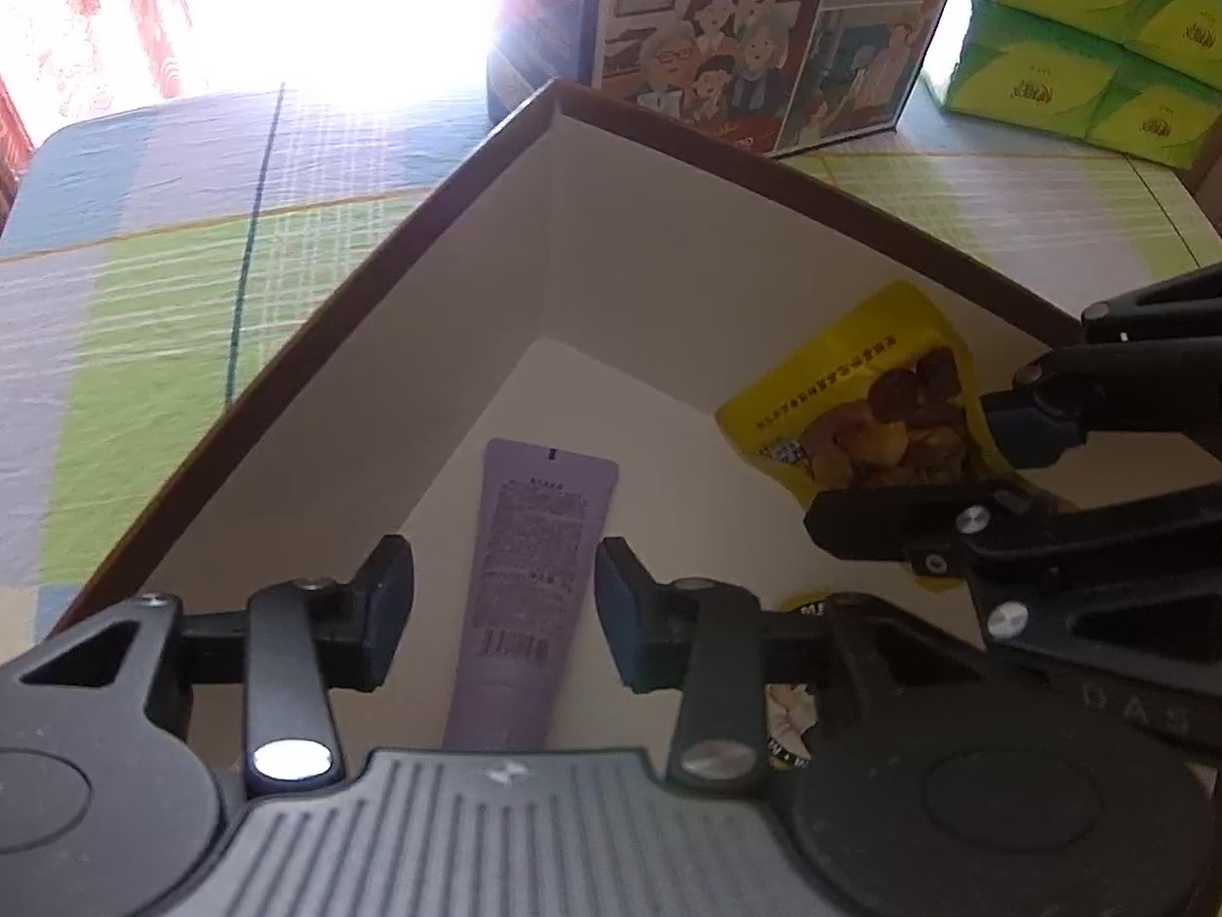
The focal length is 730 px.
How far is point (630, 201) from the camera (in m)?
0.20
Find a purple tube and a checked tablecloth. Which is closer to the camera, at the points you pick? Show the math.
Purple tube: pixel (523, 583), depth ≈ 21.9 cm
Checked tablecloth: pixel (131, 300), depth ≈ 29.6 cm
Comparison: 21.9 < 29.6
Answer: purple tube
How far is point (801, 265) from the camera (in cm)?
18.7
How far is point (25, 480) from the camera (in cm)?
24.7
